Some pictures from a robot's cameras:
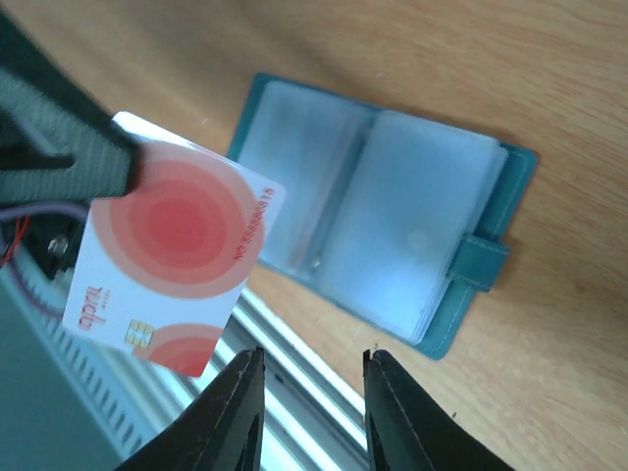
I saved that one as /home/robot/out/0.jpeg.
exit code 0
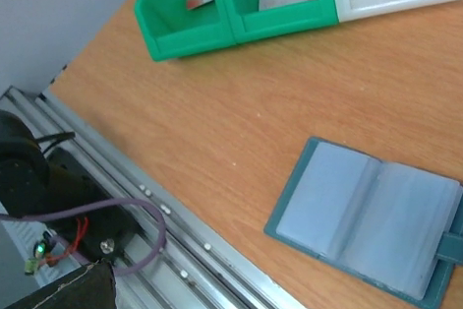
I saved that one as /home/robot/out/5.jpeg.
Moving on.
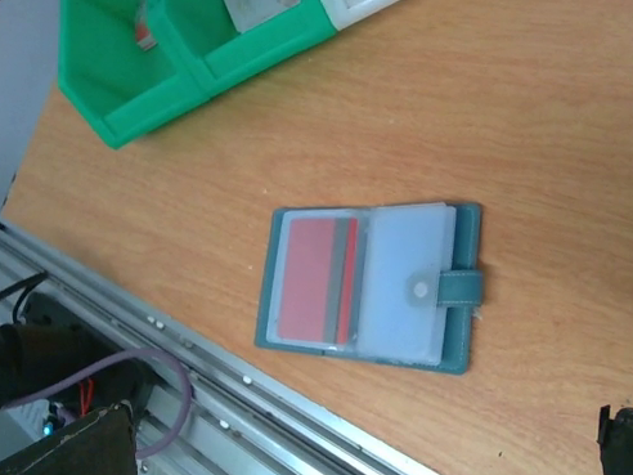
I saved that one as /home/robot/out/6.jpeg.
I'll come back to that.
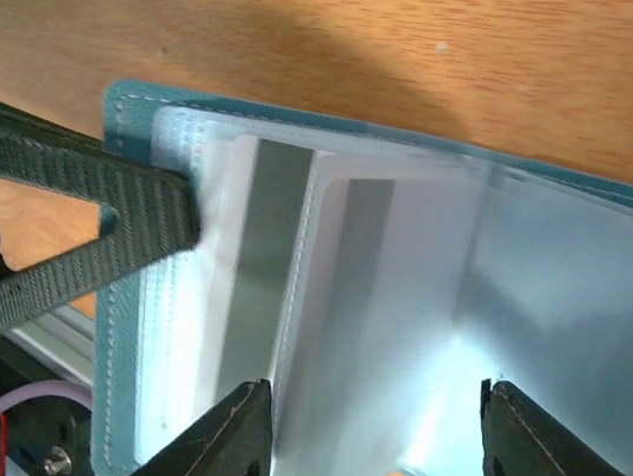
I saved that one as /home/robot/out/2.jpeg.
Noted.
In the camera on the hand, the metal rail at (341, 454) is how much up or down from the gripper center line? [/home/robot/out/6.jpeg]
Go 18.8 cm down.

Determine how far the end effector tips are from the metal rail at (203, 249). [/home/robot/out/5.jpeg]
The metal rail at (203, 249) is 30.5 cm away.

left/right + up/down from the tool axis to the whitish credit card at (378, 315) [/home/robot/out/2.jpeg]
About 0.0 cm to the right and 1.3 cm up.

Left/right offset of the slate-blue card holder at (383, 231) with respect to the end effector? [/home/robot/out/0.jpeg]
Around 3.2 cm to the right.

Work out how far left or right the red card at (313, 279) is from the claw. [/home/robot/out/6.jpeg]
It comes to 3.7 cm to the left.

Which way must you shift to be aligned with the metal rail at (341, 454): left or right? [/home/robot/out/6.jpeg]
I'm going with left.

